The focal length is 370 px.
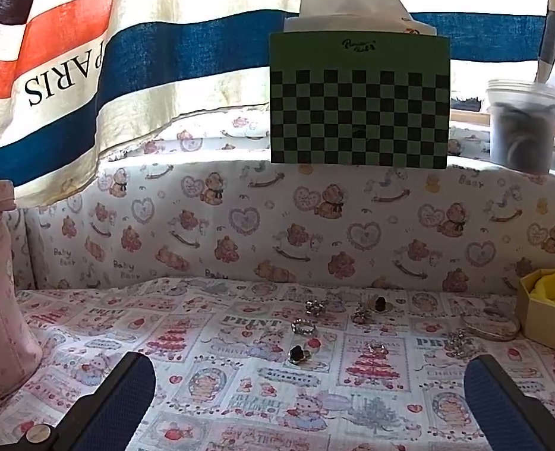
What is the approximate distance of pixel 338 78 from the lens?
1.039ft

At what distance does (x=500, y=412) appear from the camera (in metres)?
0.071

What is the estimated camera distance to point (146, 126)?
0.310 metres

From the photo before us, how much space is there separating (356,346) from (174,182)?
0.878ft

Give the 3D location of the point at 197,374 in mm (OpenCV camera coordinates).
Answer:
(-61, 110, 252)

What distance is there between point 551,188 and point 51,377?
50.9cm

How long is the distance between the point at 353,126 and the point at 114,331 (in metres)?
0.298

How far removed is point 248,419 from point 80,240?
15.22 inches

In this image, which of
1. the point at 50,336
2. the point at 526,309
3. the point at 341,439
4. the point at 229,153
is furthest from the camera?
the point at 229,153

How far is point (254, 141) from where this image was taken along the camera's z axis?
19.16 inches

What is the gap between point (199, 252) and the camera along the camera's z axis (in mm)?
428

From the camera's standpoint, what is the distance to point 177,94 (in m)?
0.356

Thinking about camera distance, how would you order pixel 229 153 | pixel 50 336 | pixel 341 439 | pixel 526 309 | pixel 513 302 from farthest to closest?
pixel 229 153, pixel 513 302, pixel 50 336, pixel 526 309, pixel 341 439

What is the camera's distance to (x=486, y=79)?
14.42 inches

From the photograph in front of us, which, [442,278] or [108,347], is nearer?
[108,347]

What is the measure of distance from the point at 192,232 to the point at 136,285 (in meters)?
0.105

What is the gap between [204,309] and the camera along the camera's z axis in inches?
13.63

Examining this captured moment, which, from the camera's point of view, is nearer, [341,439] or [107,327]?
[341,439]

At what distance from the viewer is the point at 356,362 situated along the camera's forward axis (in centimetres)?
26.3

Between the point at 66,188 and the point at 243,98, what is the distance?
251mm

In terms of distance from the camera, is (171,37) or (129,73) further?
(171,37)

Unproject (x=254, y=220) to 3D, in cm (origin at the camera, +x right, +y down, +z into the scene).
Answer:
(-2.6, -0.5, 40.1)

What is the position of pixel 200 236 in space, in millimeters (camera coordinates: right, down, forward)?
(-91, 12, 423)
